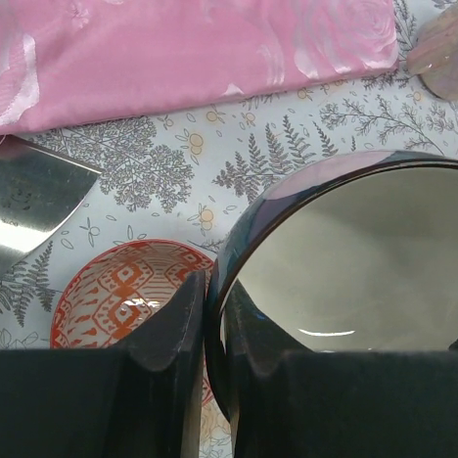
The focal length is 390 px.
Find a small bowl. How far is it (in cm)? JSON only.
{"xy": [123, 288], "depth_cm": 27.1}
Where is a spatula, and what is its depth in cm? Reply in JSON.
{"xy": [16, 191], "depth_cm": 25.6}
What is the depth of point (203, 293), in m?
0.125
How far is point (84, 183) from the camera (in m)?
0.272
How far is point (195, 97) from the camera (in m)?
0.285
